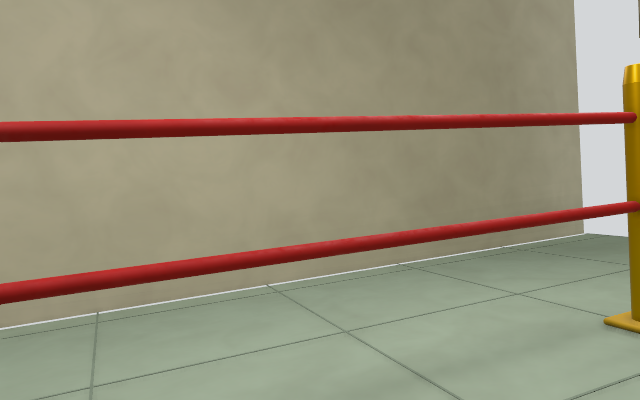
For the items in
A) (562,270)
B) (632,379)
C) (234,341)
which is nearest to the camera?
(632,379)

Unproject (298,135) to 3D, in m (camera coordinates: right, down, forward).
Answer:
(-0.143, -0.430, 3.192)

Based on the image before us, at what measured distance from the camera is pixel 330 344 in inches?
76.19

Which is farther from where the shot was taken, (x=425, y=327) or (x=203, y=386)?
(x=425, y=327)

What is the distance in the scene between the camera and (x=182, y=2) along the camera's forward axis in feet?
9.437

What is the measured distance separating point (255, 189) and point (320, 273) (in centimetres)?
73.4

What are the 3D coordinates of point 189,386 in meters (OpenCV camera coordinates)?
(-0.443, 0.634, 1.626)

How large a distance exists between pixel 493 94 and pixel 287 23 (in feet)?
5.894

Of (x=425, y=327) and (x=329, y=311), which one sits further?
(x=329, y=311)

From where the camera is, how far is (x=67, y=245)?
2649 millimetres

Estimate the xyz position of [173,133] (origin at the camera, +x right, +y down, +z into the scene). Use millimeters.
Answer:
(-347, -157, 1132)

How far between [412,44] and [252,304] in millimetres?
2218

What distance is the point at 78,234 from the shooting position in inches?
105.14

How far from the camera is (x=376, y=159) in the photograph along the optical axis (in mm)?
3438

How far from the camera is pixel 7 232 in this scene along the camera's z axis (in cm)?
253.4

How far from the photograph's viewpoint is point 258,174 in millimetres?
3085

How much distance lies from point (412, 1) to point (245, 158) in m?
1.742

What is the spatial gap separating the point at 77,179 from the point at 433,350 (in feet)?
6.857

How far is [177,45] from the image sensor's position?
2.869 metres

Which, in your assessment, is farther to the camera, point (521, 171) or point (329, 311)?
point (521, 171)

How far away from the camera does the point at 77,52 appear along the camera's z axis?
8.706 ft

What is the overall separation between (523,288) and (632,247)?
2.588ft

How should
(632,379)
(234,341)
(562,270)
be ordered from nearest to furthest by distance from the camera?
(632,379)
(234,341)
(562,270)
